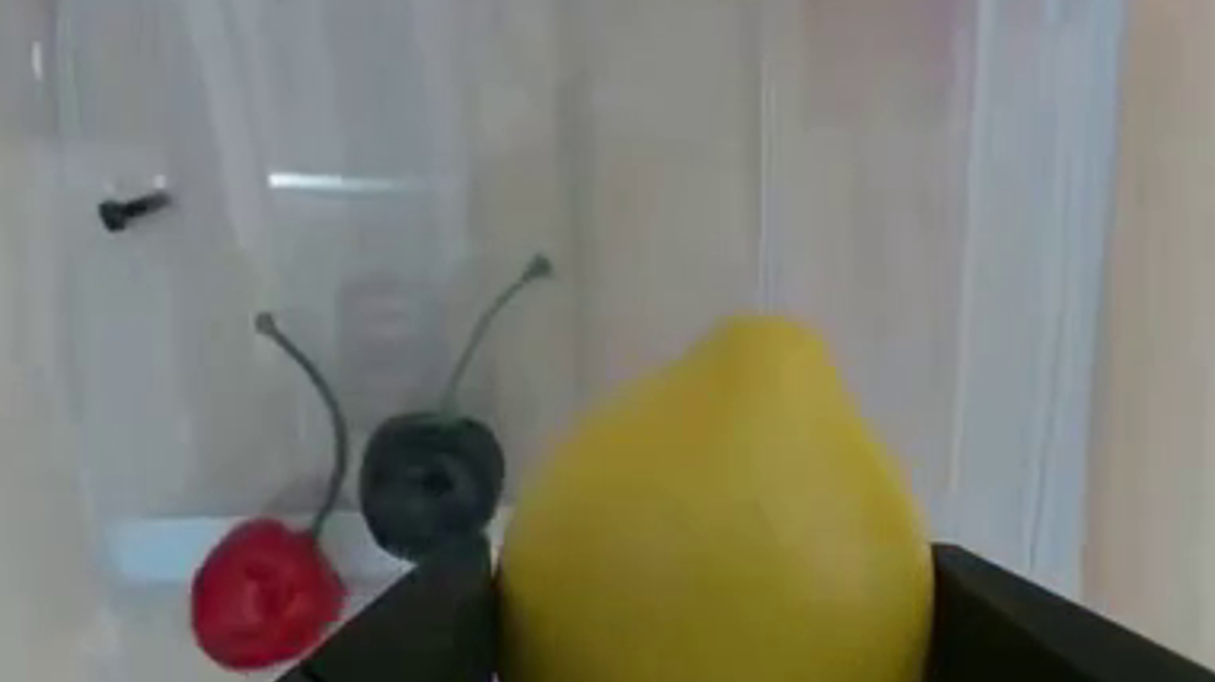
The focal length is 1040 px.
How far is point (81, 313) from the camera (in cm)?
18.4
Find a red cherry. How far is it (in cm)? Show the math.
Position in the image: (269, 584)
Edge pixels: (207, 653), (317, 542)
Span in pixels = √((317 - 207)² + (653 - 542)²) = 156 px
Actual span ≈ 2.6 cm
Distance from the camera = focal length · actual span / span in pixels = 1040 · 2.6 / 156 = 17.3 cm
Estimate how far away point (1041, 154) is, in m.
0.18
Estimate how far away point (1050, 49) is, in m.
0.18
